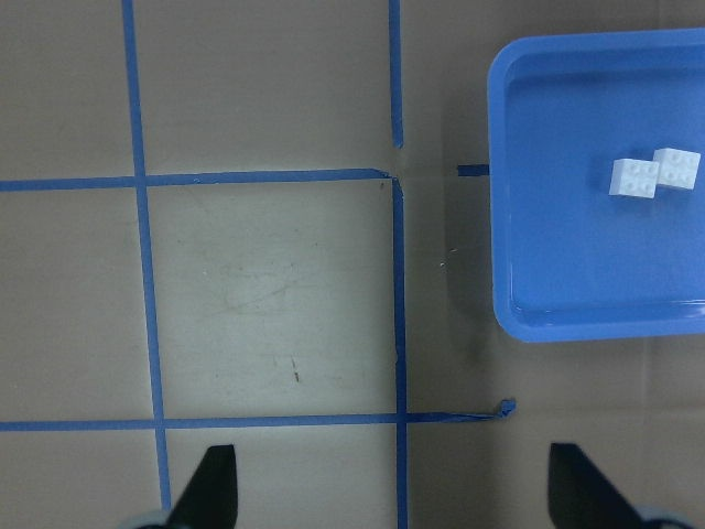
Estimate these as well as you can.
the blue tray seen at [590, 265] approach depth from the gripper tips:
13.1 in
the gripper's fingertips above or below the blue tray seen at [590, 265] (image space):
below
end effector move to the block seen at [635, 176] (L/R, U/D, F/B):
9.2 in right, then 4.1 in up, then 12.2 in forward
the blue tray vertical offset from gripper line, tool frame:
0.9 in up
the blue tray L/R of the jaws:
right
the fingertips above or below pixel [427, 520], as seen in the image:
above
